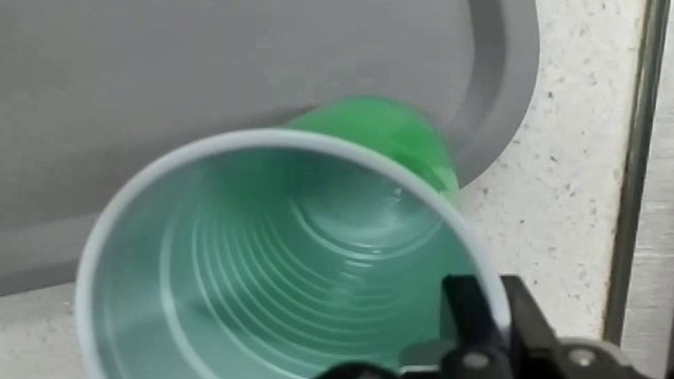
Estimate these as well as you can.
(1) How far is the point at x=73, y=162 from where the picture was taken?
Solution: approx. 11.8 inches
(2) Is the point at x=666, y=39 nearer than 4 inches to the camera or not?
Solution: no
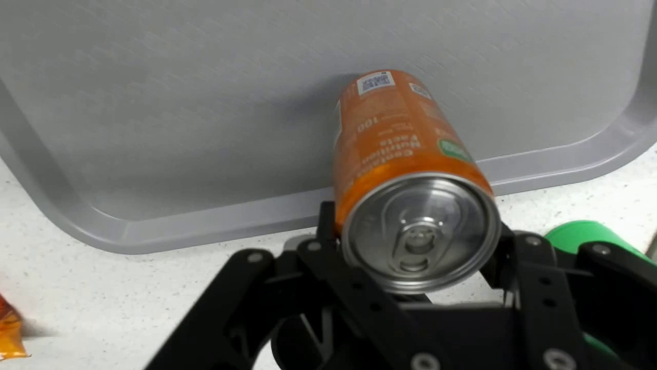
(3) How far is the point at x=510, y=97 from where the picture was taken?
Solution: approx. 9.0 inches
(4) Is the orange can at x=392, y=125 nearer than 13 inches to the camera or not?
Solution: yes
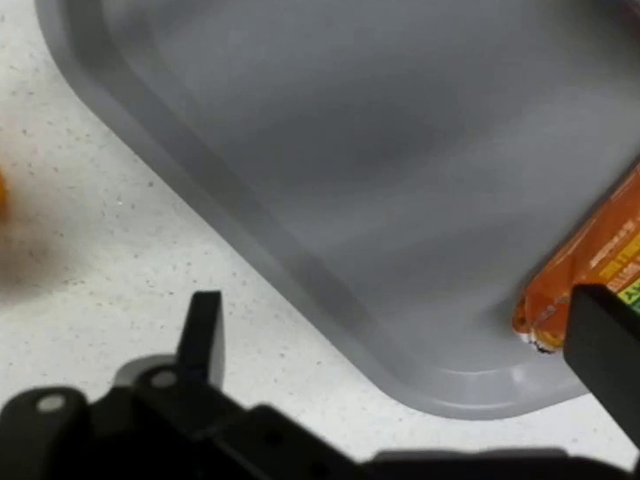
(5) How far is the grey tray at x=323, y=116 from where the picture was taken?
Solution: approx. 10.2 inches
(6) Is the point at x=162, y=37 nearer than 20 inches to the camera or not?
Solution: yes
